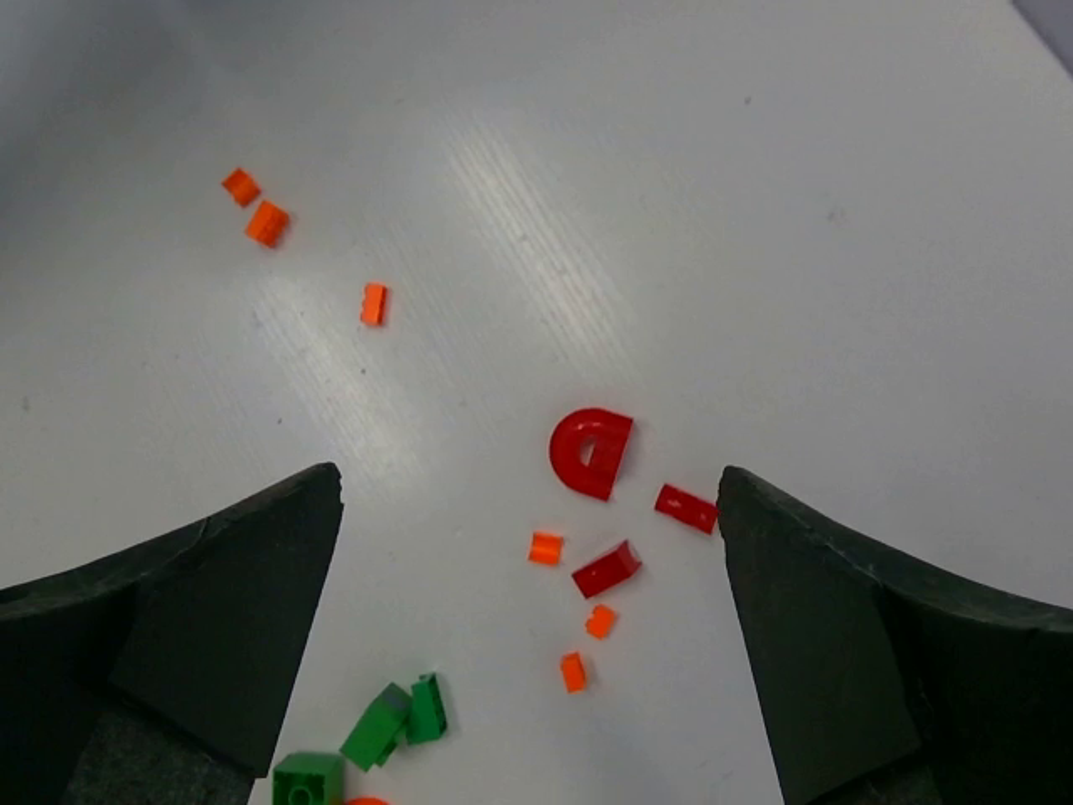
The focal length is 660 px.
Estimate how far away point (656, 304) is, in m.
0.37
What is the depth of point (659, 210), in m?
0.37
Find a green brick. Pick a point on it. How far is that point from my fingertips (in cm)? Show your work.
Where the fingertips would meet: at (526, 481), depth ≈ 14.9 cm
Green brick: at (307, 779), depth ≈ 35.6 cm
Forward = object depth - fingertip depth = 35.6 - 14.9 = 20.7 cm
Right of the fingertips ≈ -12.7 cm
Down from the fingertips ≈ 18.9 cm
Distance = sqrt(forward^2 + right^2 + down^2) = sqrt(20.7^2 + (-12.7)^2 + 18.9^2) = 30.8 cm
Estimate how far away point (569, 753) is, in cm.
35.8
